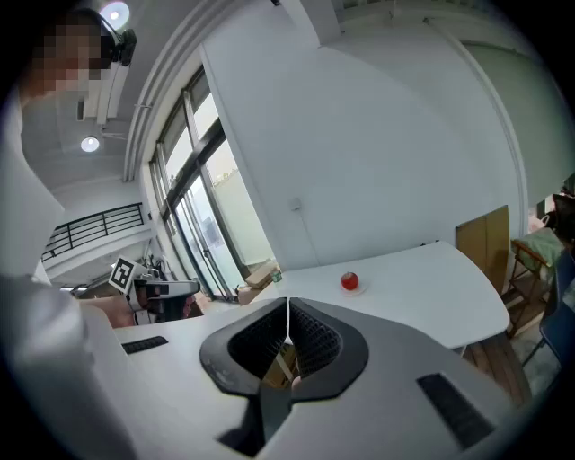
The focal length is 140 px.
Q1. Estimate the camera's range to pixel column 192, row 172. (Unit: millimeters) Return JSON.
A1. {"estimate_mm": 1810}

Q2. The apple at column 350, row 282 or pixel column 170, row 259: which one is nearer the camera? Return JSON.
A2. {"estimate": "apple at column 350, row 282"}

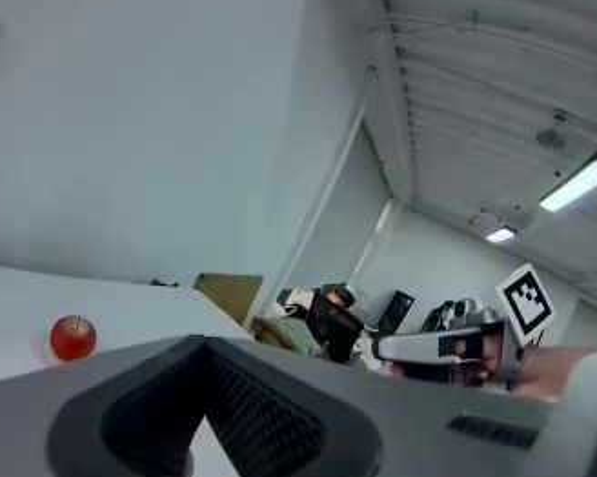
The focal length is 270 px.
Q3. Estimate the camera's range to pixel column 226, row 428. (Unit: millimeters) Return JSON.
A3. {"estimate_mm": 96}

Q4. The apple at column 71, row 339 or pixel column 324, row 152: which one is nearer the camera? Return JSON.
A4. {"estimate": "apple at column 71, row 339"}

